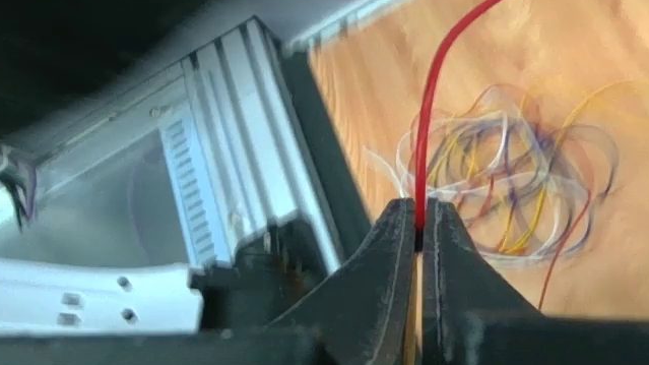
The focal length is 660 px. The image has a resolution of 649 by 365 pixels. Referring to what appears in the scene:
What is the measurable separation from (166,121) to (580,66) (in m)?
0.40

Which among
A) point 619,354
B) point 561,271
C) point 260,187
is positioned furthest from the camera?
point 260,187

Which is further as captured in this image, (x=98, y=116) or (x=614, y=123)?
(x=98, y=116)

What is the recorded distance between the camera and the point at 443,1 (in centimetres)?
56.0

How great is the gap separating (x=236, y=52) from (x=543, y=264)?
361 millimetres

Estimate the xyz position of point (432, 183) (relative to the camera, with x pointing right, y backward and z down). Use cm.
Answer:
(8.7, -51.6, 0.0)

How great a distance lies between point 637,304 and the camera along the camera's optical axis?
0.42m

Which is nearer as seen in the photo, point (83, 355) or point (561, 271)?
point (83, 355)

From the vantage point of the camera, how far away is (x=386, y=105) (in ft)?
1.83

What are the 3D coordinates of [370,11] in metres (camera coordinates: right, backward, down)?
(0.044, -0.594, -0.157)

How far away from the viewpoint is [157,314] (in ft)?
1.27

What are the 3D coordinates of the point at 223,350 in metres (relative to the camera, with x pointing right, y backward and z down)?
(-0.005, -0.036, 0.009)

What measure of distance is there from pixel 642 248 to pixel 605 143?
8.1 cm

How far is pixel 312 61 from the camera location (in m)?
0.61

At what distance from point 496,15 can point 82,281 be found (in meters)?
0.37

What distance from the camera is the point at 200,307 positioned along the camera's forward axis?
0.40 meters

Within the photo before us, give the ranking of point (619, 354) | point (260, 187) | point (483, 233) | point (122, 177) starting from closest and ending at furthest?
point (619, 354)
point (483, 233)
point (260, 187)
point (122, 177)

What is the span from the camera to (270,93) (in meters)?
0.62

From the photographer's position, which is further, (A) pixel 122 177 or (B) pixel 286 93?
(A) pixel 122 177

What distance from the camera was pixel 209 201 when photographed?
2.000 feet

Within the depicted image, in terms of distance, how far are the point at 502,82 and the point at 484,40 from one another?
0.143 feet

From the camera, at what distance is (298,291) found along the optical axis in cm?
42.8
